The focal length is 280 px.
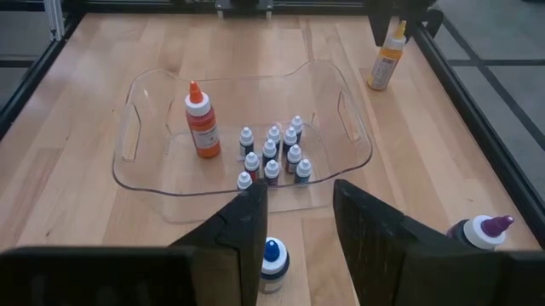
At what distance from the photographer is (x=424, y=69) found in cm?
54.4

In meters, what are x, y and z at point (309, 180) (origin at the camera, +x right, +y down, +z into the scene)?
(0.050, 0.037, 0.379)

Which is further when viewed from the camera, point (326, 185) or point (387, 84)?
point (387, 84)

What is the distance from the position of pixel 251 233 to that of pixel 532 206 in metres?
0.440

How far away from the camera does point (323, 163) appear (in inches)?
15.63

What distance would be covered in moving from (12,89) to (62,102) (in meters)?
0.085

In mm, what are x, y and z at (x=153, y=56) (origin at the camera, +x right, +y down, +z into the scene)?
(-230, -188, 531)

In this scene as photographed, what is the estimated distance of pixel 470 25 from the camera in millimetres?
2495

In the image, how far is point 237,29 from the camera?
0.600 meters

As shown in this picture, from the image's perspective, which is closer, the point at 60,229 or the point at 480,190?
the point at 60,229

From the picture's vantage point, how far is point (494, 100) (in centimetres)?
186.9

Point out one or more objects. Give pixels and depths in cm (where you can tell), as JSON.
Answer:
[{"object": "clear rectangular plastic tray", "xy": [137, 173]}, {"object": "taller red-orange bottle", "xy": [202, 121], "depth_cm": 33.0}]

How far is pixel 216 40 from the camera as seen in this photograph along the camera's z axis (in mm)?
572

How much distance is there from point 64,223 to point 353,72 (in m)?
0.509

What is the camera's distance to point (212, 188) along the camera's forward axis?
36.6 cm

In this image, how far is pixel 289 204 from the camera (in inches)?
14.04

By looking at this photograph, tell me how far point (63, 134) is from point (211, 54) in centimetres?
28.6

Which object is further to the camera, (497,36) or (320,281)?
(497,36)
